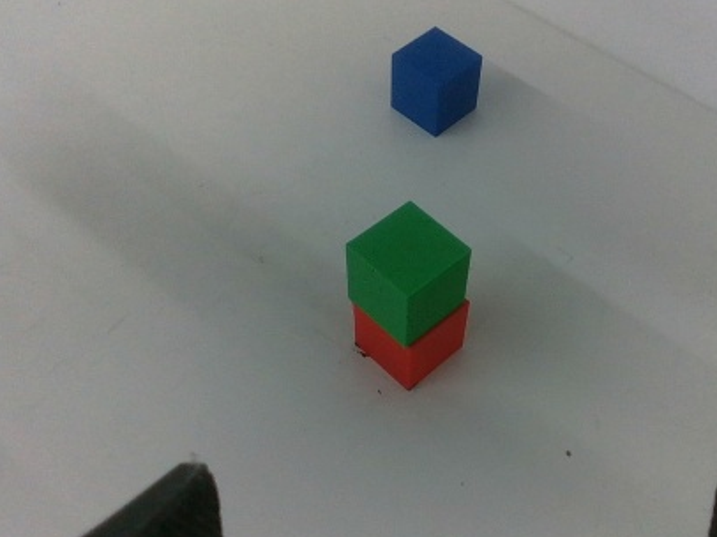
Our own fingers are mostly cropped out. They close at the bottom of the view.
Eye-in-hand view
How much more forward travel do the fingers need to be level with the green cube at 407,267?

Around 30.8 cm forward.

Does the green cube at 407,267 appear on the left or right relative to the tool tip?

My answer: left.

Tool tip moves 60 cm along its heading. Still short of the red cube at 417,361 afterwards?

no

